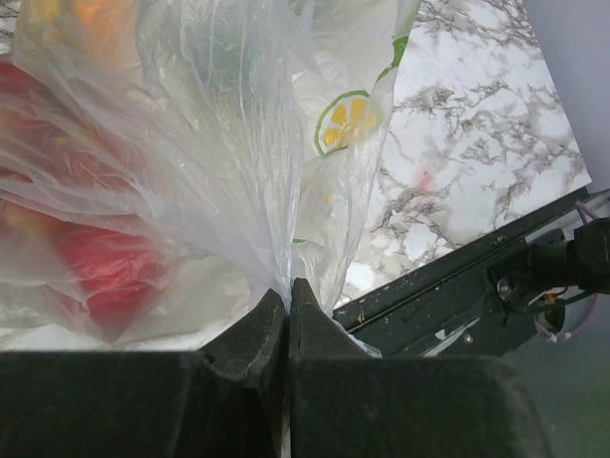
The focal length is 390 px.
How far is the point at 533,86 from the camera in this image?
2.246ft

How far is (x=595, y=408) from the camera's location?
1.865ft

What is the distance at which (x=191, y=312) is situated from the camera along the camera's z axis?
304 mm

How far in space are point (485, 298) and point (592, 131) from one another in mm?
449

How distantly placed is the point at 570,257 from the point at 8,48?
0.634 meters

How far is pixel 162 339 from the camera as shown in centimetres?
29.9

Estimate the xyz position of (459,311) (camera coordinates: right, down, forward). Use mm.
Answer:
(192, 103, 484)

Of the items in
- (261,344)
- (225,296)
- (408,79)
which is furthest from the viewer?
(408,79)

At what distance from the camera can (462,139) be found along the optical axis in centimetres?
55.8

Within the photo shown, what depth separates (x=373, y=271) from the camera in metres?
0.436

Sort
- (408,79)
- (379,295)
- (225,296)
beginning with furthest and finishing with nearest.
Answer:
1. (408,79)
2. (379,295)
3. (225,296)

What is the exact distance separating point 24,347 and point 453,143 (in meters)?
0.531

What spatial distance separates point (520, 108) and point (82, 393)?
0.754 metres

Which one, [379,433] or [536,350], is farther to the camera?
[536,350]

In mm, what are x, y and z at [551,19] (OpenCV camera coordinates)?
(451, -383, 716)

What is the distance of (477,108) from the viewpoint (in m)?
0.592

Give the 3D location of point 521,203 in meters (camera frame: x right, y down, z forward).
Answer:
(0.330, -0.039, 0.594)

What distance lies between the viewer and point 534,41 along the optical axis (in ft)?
2.363

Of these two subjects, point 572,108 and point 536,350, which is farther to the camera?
point 572,108

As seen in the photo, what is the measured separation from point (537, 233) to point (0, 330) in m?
0.662

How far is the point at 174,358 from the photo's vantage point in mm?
33

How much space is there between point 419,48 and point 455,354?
41.6 cm

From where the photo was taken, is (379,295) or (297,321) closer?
(297,321)
